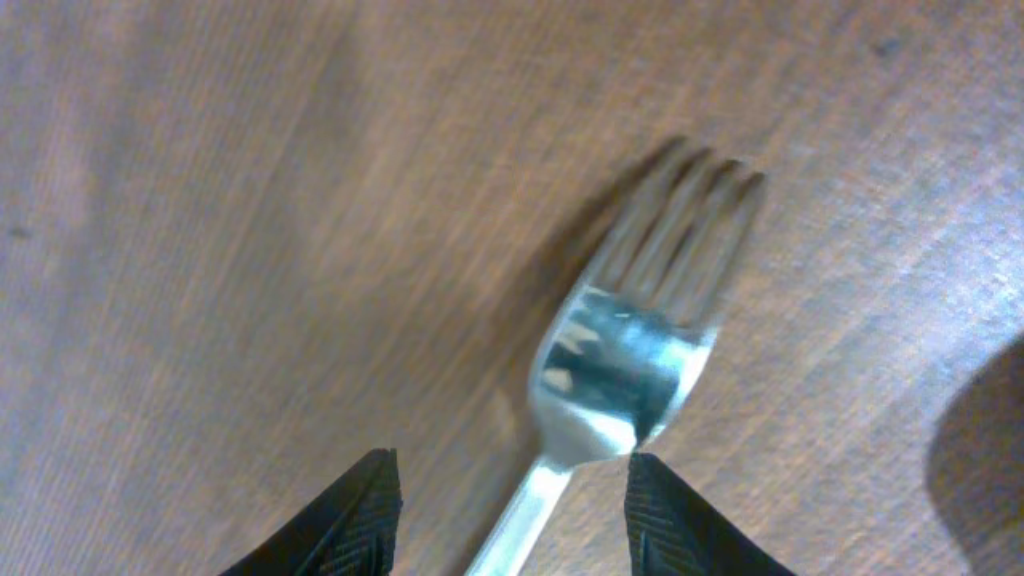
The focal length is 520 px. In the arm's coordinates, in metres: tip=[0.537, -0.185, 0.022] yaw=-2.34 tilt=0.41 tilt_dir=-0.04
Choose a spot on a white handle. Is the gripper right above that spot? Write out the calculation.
White handle: at (509, 552)
Where the gripper would land: (536, 427)
Error right in the picture ≈ -0.006 m
Error up in the picture ≈ -0.034 m
Picture right, in the arm's axes = (cos(yaw), sin(yaw)) = (cos(-2.34), sin(-2.34)) = (-0.696, -0.718)
Picture up, in the arm's axes = (-sin(yaw), cos(yaw)) = (0.718, -0.696)
Move = error right × picture right + error up × picture up = -0.006 × (-0.696, -0.718) + (-0.034) × (0.718, -0.696) = (-0.020, 0.028) m
New position = tip + move = (0.537, -0.185) + (-0.020, 0.028) = (0.517, -0.157) m
Distance to move = √((-0.020)² + 0.028²) = 0.034 m
Lined up (within 0.02 m)? 0.034 ≥ 0.02, so no
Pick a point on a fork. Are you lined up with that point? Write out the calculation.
Fork: at (624, 351)
Where the gripper would land: (536, 427)
Error right in the picture ≈ 0.019 m
Error up in the picture ≈ 0.020 m
Picture right, in the arm's axes = (cos(yaw), sin(yaw)) = (cos(-2.34), sin(-2.34)) = (-0.696, -0.718)
Picture up, in the arm's axes = (-sin(yaw), cos(yaw)) = (0.718, -0.696)
Move = error right × picture right + error up × picture up = 0.019 × (-0.696, -0.718) + 0.020 × (0.718, -0.696) = (0.001, -0.028) m
New position = tip + move = (0.537, -0.185) + (0.001, -0.028) = (0.538, -0.213) m
Distance to move = √(0.001² + (-0.028)²) = 0.028 m
Lined up (within 0.02 m)? 0.028 ≥ 0.02, so no
